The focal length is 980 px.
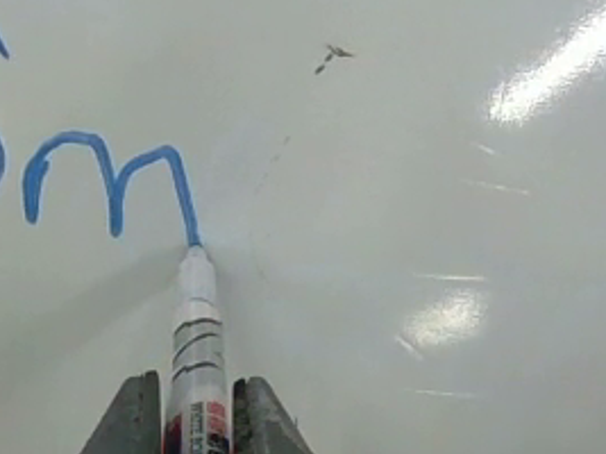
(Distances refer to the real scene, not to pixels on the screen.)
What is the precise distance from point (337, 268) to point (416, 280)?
17mm

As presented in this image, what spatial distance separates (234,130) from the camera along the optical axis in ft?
0.666

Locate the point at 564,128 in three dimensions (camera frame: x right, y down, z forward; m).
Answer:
(0.052, -0.019, 0.204)

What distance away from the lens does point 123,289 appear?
215mm

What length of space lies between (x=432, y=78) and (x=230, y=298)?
0.208ft

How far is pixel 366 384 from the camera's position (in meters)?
0.226

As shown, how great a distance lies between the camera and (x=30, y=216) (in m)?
0.209

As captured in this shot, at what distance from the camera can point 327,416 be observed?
228 mm

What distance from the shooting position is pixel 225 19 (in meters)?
0.196

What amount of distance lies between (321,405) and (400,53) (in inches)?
3.23

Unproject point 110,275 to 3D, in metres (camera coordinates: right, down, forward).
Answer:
(-0.043, 0.011, 0.214)

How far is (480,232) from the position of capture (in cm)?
21.2

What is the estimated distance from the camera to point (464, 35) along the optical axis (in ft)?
0.649

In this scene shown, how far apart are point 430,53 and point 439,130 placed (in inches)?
0.62

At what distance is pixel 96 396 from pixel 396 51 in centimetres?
10.3

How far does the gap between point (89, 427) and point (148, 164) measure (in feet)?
0.221

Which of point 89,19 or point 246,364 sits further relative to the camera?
point 246,364

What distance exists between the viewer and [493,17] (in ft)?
0.646

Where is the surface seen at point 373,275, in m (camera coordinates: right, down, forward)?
(0.015, 0.011, 0.215)
